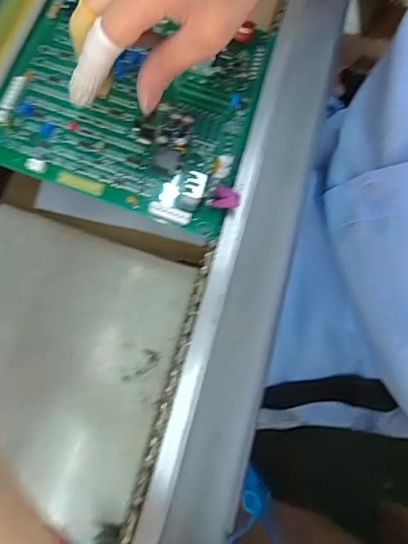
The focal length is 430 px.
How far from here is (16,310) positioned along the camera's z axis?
0.36 m

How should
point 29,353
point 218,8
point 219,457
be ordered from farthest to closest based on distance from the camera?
point 29,353 → point 219,457 → point 218,8

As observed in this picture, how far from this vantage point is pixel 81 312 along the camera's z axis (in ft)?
1.23

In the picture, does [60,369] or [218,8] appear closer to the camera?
[218,8]

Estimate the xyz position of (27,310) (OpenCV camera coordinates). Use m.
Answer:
(-0.157, 0.031, 0.365)

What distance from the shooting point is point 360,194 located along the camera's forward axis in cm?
28.2

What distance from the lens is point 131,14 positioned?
17.7 centimetres

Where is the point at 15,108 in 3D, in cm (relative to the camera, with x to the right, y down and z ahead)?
(-14.2, -12.2, 28.0)

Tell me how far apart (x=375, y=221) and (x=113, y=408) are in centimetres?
24.5

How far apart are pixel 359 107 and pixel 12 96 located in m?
0.25

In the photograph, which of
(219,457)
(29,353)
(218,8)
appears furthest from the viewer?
(29,353)

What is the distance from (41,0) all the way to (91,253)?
22.1cm

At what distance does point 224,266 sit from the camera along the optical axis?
29.0cm

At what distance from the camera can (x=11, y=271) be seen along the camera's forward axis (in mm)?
363

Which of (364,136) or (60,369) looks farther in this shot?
(60,369)

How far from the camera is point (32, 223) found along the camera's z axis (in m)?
0.37

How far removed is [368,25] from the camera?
0.60m

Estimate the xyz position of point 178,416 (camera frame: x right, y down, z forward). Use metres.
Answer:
(-0.020, 0.079, 0.276)

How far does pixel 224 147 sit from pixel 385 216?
4.38 inches

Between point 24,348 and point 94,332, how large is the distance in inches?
2.34

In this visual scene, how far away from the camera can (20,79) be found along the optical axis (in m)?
0.28

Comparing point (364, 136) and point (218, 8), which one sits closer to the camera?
point (218, 8)
